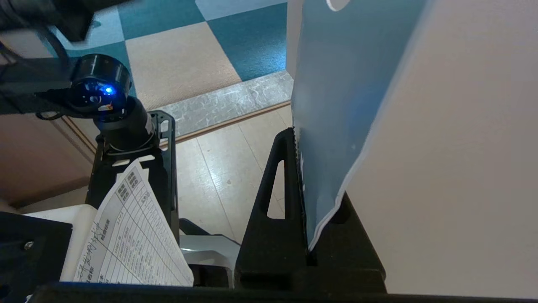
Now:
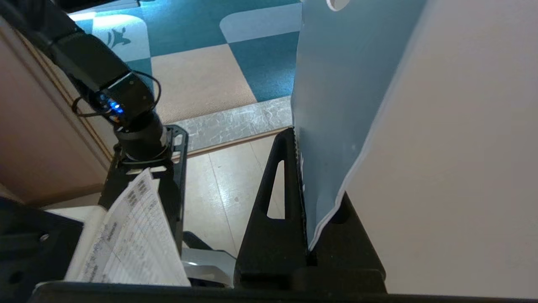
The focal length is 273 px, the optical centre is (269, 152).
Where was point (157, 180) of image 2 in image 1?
[146, 169]
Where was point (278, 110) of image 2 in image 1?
[263, 88]
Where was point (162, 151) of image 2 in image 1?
[148, 139]
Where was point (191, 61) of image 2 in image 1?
[169, 42]
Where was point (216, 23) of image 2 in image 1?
[191, 0]
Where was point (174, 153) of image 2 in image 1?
[161, 140]
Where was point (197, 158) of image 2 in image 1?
[185, 144]
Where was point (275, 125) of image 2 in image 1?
[262, 104]
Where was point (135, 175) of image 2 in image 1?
[123, 167]
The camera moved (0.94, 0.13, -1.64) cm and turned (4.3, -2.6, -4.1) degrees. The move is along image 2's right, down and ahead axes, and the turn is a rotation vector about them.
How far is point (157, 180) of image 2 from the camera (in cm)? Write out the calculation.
Match in image 1: (146, 169)
Lens distortion: small
Corrected for the turn = (146, 169) rotated by (-4.3, 2.6, 4.1) degrees = (158, 181)
Disparity in x = 158 - 157 = 1 px, too small to triangulate
Depth ≈ 52.4 cm
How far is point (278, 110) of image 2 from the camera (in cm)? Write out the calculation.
Match in image 1: (263, 88)
Lens distortion: small
Corrected for the turn = (263, 88) rotated by (-4.3, 2.6, 4.1) degrees = (279, 109)
Disparity in x = 279 - 278 = 1 px, too small to triangulate
Depth ≈ 143.9 cm
